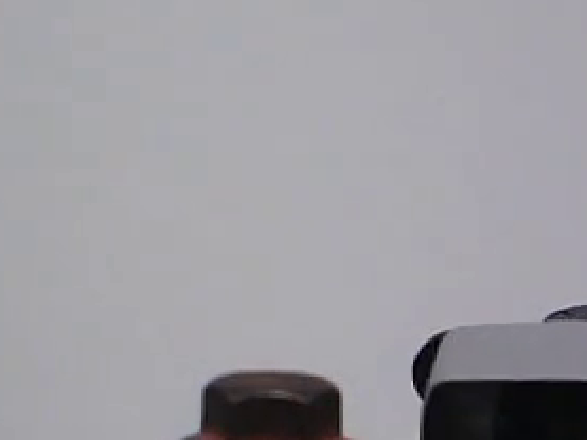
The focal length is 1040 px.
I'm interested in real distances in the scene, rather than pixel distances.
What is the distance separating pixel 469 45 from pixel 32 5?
0.807 ft

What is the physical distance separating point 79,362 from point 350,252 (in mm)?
171

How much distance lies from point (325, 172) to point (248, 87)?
6.4 centimetres

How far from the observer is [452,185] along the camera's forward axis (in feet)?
1.927

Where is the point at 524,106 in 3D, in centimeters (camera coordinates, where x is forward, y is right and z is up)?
(58.3, 12.6, 6.2)

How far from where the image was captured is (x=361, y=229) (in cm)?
59.2

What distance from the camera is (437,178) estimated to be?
1.928ft

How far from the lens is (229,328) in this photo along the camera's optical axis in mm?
599

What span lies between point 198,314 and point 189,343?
18 millimetres

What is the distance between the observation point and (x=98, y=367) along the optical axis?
1.985ft

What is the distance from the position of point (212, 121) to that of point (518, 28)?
17.5 cm

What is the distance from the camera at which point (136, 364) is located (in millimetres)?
604

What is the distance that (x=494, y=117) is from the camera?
0.584 metres

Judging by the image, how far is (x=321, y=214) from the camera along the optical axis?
1.945ft

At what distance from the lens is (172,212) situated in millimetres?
597

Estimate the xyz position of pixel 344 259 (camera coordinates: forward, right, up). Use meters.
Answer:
(0.594, 0.029, -0.022)

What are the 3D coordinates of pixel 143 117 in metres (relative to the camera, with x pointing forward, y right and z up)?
(0.594, -0.086, 0.059)

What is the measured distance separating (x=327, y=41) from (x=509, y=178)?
0.415ft
